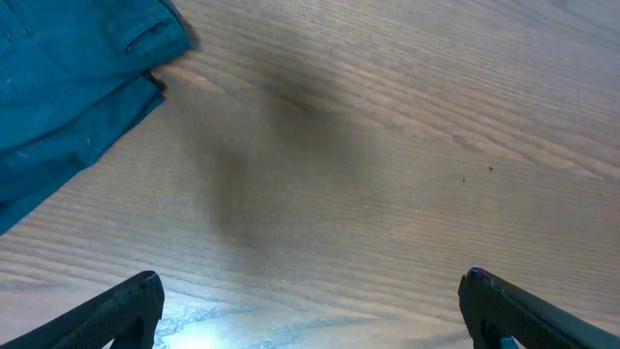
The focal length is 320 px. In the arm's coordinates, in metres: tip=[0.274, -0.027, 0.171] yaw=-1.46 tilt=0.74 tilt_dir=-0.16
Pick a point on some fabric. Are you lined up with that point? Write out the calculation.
Fabric: pixel (82, 47)
Going straight down, the gripper lands at: (258, 265)
Offset right in the picture ≈ -0.142 m
Offset up in the picture ≈ 0.157 m
Picture right, in the arm's axes = (cos(yaw), sin(yaw)) = (cos(-1.46), sin(-1.46)) = (0.111, -0.994)
Picture up, in the arm's axes = (-sin(yaw), cos(yaw)) = (0.994, 0.111)
Move = offset right · picture right + offset up · picture up = -0.142 · (0.111, -0.994) + 0.157 · (0.994, 0.111) = (0.140, 0.159) m
New position = tip + move = (0.274, -0.027) + (0.140, 0.159) = (0.414, 0.132) m
Distance to move = √(0.140² + 0.159²) = 0.212 m
Lined up (within 0.02 m)? 0.212 ≥ 0.02, so no
